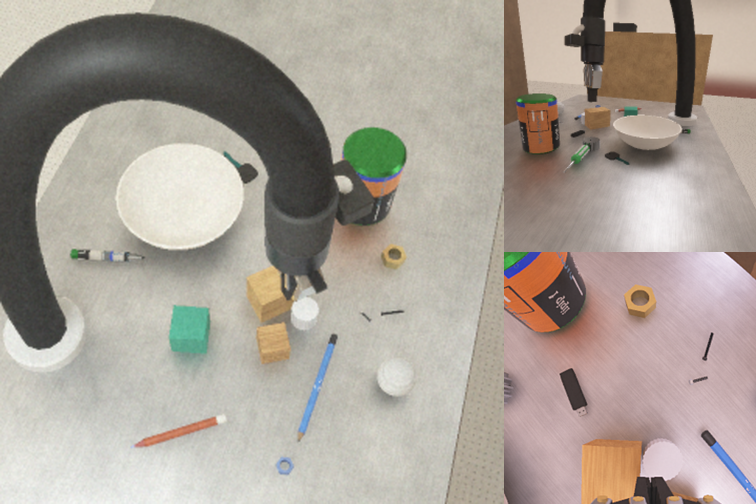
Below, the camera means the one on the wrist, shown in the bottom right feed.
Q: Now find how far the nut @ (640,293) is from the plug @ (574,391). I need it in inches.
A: It's about 4.2 inches.
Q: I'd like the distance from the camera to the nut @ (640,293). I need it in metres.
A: Its depth is about 0.214 metres.
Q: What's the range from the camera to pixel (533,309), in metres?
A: Roughly 0.169 metres.
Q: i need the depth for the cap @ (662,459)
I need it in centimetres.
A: The cap @ (662,459) sits about 17.1 centimetres away.
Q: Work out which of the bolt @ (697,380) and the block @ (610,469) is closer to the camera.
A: Should be the block.
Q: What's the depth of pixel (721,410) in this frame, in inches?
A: About 7.9 inches from the camera.
